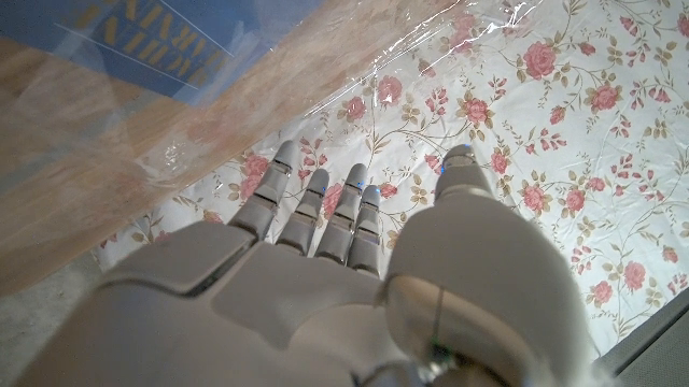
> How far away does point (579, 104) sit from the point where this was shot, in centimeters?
Roughly 59.3cm from the viewpoint.
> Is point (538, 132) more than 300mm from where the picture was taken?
Yes.
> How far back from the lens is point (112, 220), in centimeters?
41.1cm, roughly.
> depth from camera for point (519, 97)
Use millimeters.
Maybe 585mm.
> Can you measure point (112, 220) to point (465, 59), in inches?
31.1in or so.
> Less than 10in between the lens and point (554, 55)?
No.
